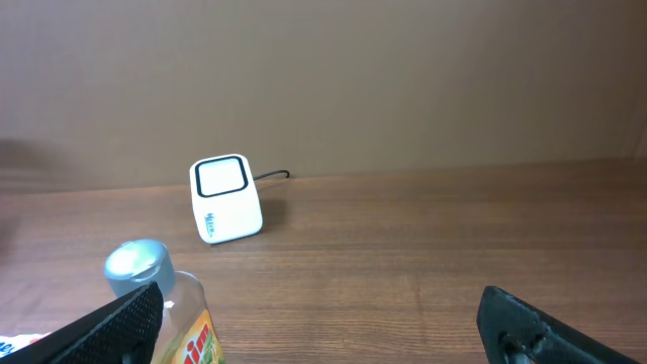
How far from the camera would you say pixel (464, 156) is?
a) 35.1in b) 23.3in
b) 23.3in
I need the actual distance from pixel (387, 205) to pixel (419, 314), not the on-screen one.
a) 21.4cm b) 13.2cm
a) 21.4cm
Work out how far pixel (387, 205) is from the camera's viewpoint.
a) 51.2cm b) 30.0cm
a) 51.2cm
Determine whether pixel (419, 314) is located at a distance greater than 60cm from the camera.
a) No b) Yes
a) No
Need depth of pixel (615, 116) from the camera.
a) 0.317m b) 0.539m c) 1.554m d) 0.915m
b) 0.539m
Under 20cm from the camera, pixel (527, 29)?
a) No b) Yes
a) No
